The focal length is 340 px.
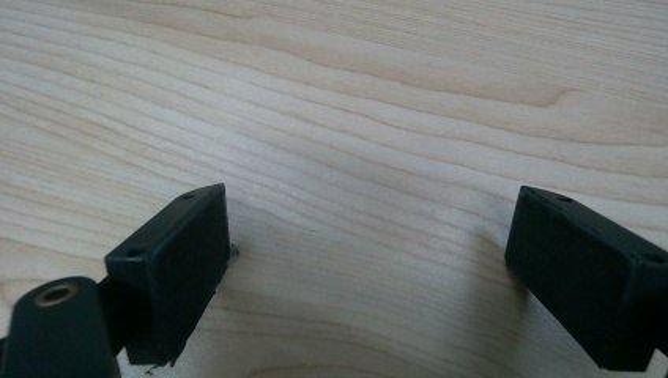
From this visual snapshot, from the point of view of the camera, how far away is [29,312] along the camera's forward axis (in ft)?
0.17

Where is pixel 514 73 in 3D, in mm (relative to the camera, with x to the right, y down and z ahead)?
(71, -45, 133)

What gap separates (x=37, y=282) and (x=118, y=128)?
0.06 m

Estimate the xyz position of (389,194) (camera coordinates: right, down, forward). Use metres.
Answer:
(0.018, 0.002, 0.110)

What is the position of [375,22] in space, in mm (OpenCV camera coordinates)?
(18, -72, 148)

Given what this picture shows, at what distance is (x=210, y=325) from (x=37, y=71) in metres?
0.13

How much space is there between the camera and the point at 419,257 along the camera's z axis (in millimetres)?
101

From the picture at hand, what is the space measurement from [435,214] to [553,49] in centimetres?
9.4

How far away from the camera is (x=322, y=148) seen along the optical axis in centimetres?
11.9

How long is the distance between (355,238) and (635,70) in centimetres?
13.1

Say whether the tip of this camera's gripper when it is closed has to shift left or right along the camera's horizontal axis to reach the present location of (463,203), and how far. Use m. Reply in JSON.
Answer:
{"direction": "right", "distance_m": 0.033}

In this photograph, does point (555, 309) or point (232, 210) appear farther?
point (232, 210)

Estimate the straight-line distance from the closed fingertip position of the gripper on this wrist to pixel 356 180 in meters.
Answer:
0.009

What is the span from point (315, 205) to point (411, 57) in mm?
75

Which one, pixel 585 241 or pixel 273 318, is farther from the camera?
pixel 273 318

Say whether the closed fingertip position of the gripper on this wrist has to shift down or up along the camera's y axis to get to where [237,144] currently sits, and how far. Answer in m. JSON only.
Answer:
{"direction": "up", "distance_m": 0.022}

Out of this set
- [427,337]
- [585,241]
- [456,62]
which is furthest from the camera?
[456,62]

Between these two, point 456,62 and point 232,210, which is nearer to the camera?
point 232,210

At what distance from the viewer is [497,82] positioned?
0.431 ft

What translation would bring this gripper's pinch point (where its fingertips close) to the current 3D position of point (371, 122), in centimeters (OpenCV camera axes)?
(0.5, -3.1, 1.1)

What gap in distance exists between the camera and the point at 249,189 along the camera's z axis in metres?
0.11

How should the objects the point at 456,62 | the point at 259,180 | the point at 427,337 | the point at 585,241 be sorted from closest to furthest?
1. the point at 585,241
2. the point at 427,337
3. the point at 259,180
4. the point at 456,62

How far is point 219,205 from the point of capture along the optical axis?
0.09 meters

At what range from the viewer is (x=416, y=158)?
0.381ft

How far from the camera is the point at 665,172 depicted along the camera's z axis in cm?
11.3

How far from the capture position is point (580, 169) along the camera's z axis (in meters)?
0.11
